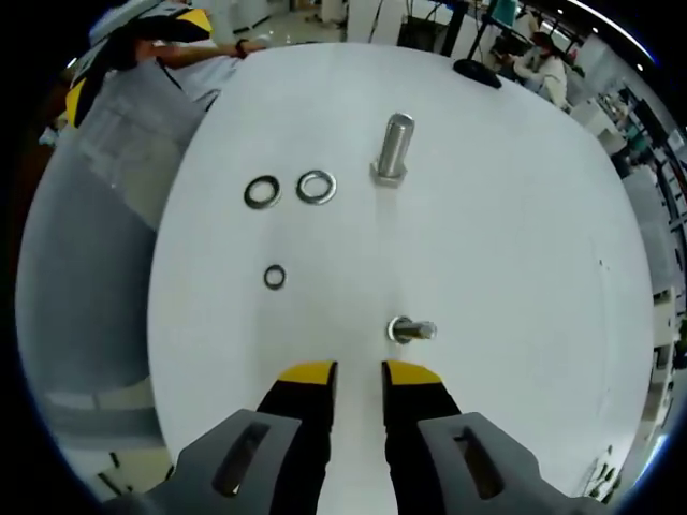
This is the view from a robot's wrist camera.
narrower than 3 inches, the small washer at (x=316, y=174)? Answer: Yes
